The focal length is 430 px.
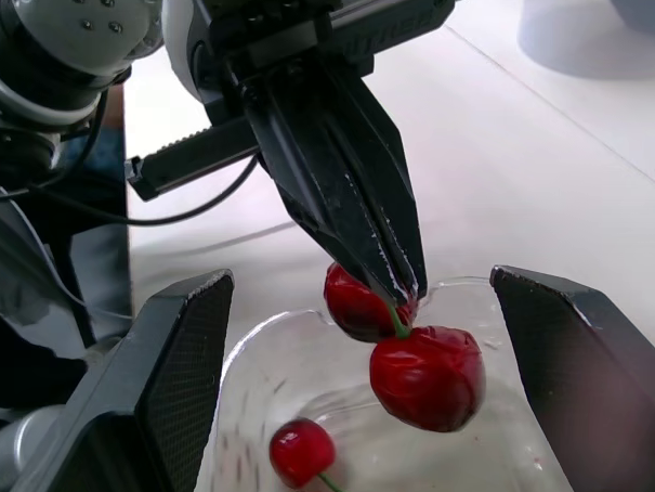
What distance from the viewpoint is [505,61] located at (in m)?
0.439

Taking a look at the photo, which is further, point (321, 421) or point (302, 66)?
point (321, 421)

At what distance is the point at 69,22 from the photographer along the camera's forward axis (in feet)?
0.590

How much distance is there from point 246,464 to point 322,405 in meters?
0.051

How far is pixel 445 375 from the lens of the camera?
10.2 cm

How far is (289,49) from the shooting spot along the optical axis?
11.2 centimetres

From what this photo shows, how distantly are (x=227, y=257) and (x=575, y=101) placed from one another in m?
0.339

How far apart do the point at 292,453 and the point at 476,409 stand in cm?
12.7

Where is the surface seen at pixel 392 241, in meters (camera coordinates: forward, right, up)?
(0.088, 0.013, 0.001)

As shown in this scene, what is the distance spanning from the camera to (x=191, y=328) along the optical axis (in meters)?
0.073

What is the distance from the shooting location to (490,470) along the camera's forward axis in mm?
207

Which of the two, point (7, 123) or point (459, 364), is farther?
point (7, 123)

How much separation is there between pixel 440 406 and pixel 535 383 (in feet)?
0.088

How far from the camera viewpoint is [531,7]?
497 millimetres

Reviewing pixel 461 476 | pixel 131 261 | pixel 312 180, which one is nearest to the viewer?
pixel 312 180

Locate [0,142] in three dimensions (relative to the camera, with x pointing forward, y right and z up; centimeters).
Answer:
(22.9, -17.8, 5.6)

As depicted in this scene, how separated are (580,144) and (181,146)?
0.334m

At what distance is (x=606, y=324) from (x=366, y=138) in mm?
62

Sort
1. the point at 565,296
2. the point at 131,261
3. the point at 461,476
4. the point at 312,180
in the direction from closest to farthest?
the point at 565,296, the point at 312,180, the point at 461,476, the point at 131,261

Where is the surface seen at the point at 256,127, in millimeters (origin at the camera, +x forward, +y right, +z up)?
(112, -19, 31)

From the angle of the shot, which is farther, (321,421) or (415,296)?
(321,421)

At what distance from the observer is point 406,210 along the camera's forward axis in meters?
0.091

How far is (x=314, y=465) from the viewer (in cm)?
20.5
